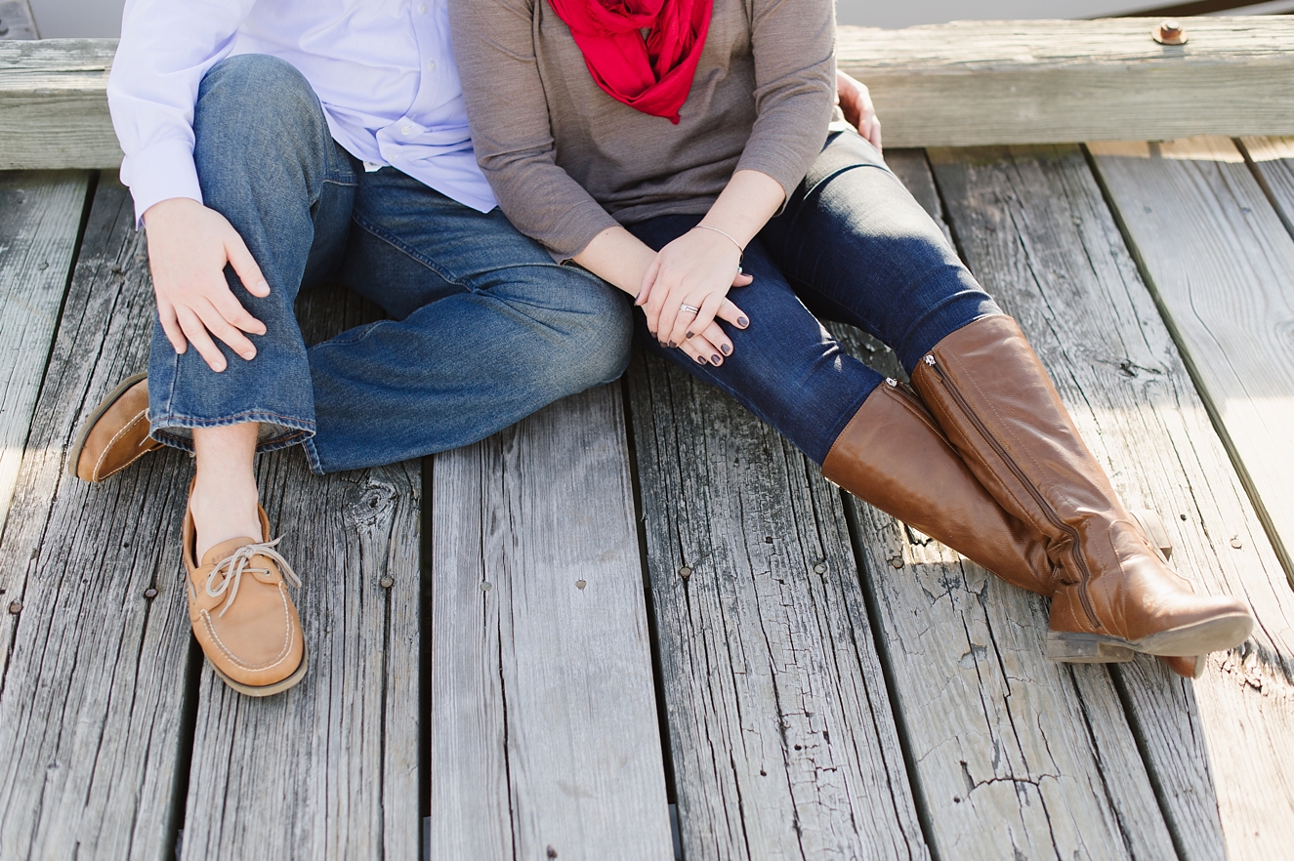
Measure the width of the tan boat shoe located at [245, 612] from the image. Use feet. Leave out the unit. 0.4
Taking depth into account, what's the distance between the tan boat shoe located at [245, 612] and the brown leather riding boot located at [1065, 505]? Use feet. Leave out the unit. 2.8
